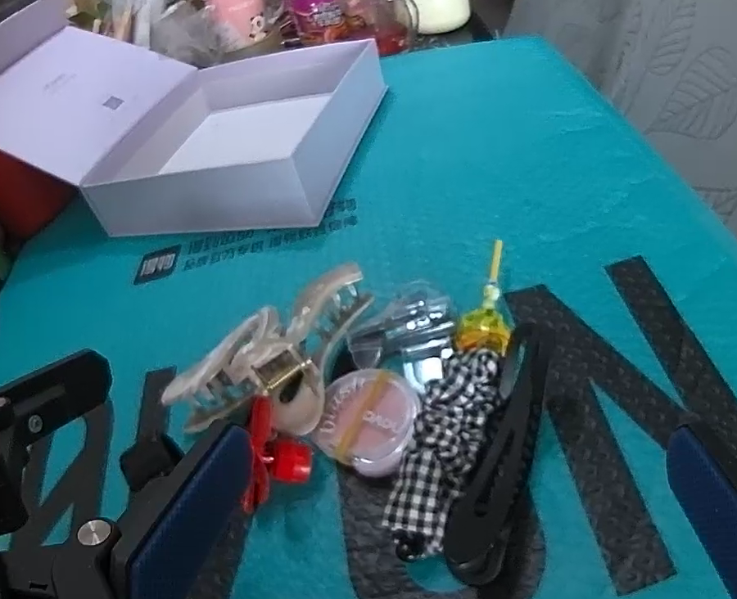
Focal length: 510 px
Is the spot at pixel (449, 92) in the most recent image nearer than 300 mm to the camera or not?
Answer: Nope.
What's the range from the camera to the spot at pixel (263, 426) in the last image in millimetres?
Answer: 215 mm.
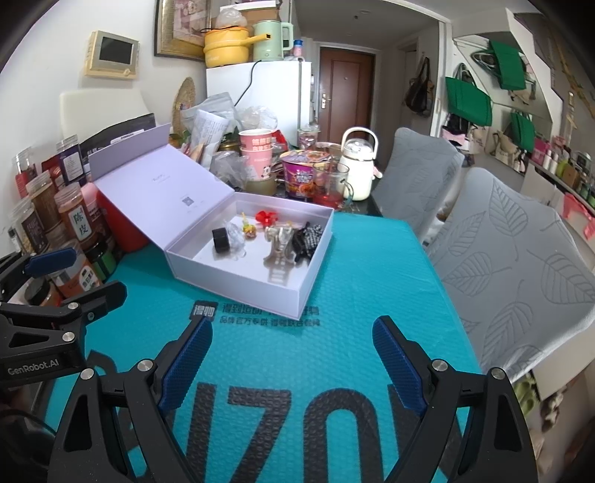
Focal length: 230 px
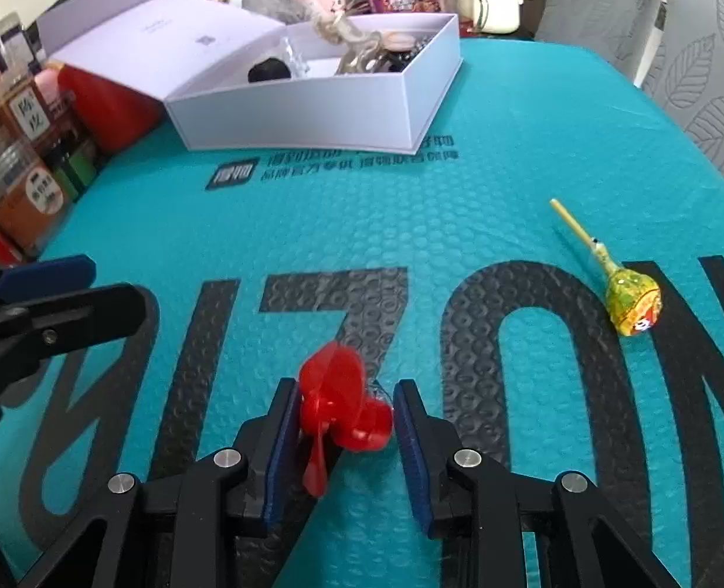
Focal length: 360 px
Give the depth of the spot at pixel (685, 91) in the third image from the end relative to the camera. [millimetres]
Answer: 404 mm.
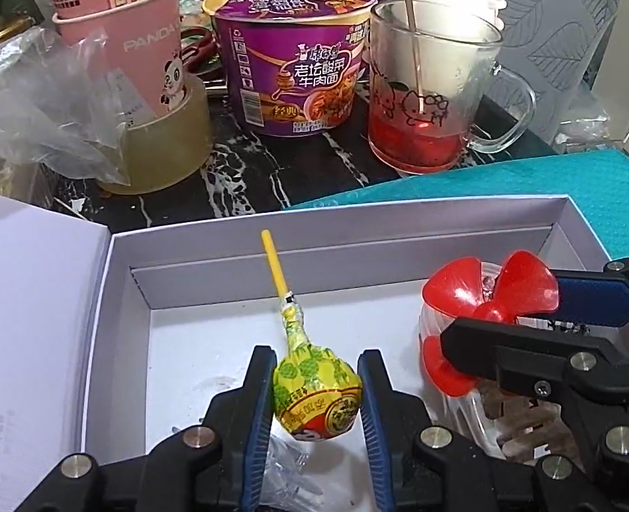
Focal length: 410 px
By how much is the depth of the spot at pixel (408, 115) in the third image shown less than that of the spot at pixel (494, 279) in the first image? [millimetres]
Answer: 52 mm.
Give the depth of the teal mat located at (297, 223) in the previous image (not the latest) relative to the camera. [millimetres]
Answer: 202 mm.
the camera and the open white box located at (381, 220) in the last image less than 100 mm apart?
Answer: Nope.
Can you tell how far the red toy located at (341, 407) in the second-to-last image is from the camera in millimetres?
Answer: 105 mm.
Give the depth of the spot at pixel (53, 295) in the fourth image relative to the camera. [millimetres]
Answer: 122 mm.
